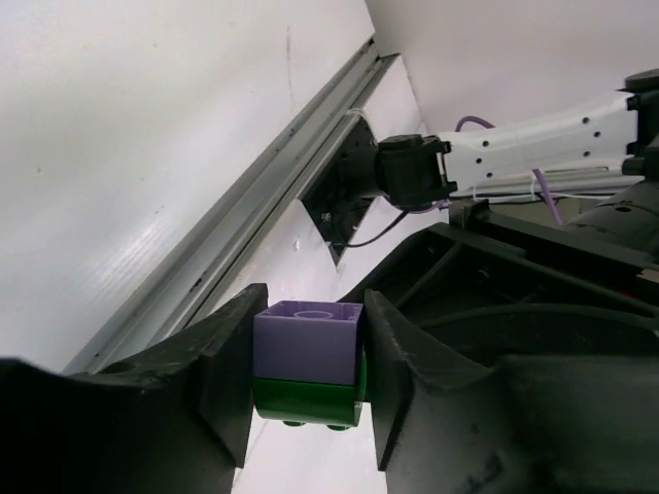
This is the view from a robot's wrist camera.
### Find the distance between the lilac brick @ 307,343 and the camera.
The lilac brick @ 307,343 sits about 4.6 in away.

### What's the distance to the point at 284,25 from the camera position?
18.7 in from the camera.

### Let me know how far beyond the point at 147,136 the point at 406,181 sits along the viewing direction.
Roughly 5.5 in.

